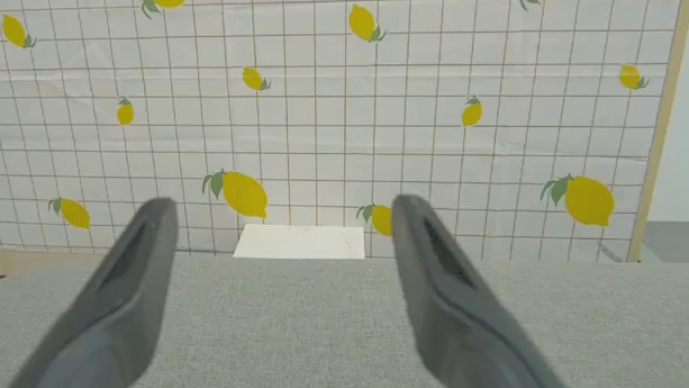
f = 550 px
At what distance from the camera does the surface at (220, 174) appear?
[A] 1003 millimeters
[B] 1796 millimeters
[A] 1003 millimeters
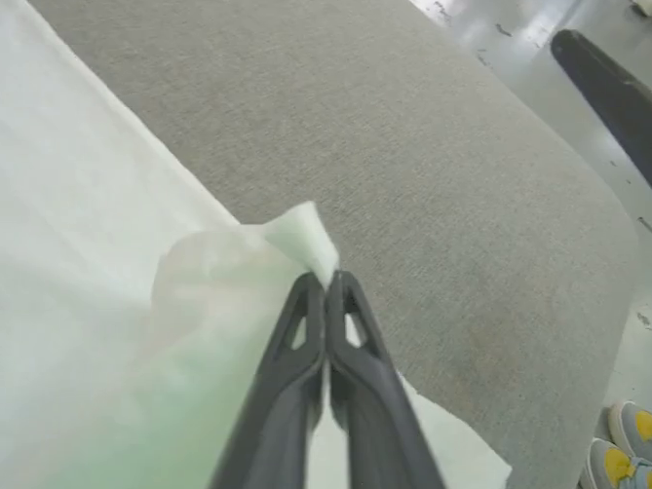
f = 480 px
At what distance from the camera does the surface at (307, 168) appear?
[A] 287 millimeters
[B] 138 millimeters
[A] 287 millimeters
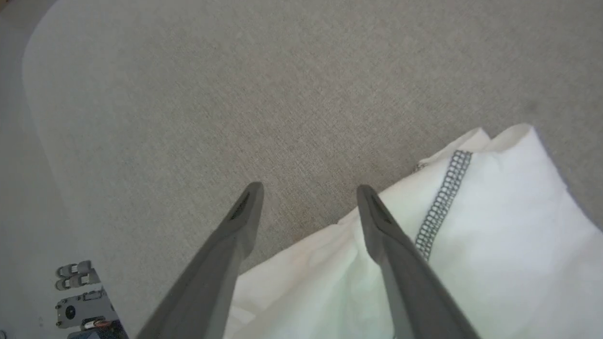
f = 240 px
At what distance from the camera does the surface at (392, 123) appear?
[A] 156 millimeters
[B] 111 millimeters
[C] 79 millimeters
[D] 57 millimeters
[A] 156 millimeters
